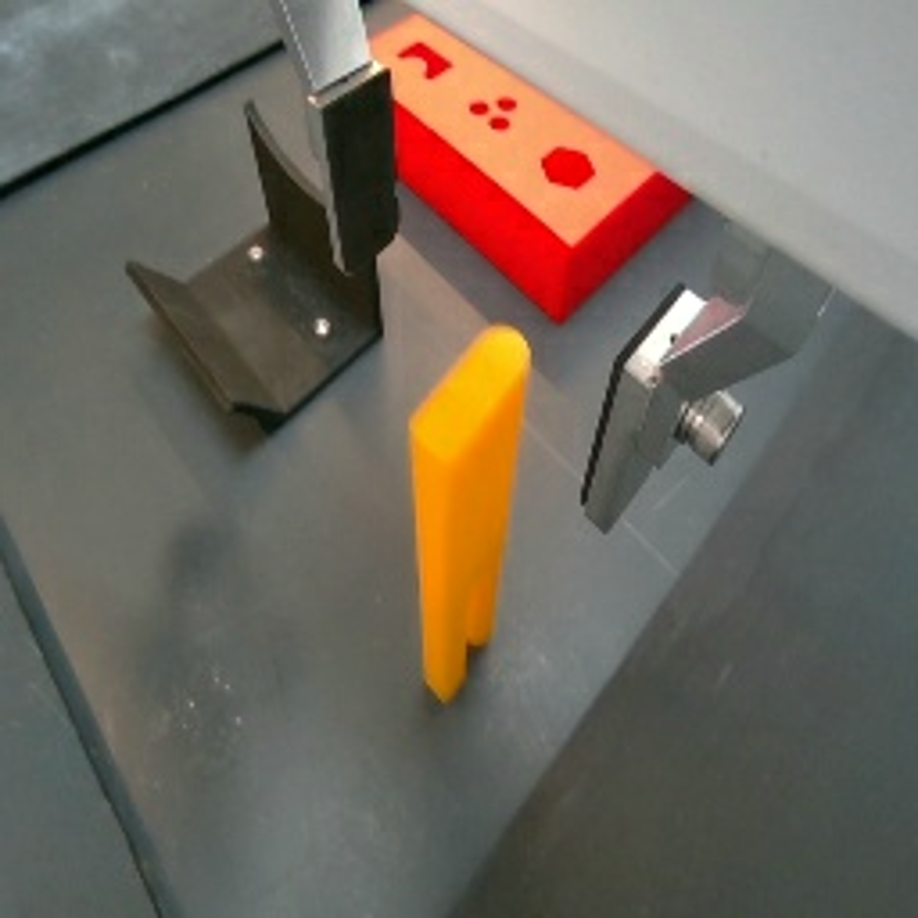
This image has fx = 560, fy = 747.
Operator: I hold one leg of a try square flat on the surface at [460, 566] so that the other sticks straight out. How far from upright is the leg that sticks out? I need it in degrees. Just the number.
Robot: 89
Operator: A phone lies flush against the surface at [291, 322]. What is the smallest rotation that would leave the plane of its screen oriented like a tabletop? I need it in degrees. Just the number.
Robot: 0
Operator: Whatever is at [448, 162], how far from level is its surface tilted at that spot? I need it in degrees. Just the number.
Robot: 89
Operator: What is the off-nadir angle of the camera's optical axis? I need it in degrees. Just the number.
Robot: 35
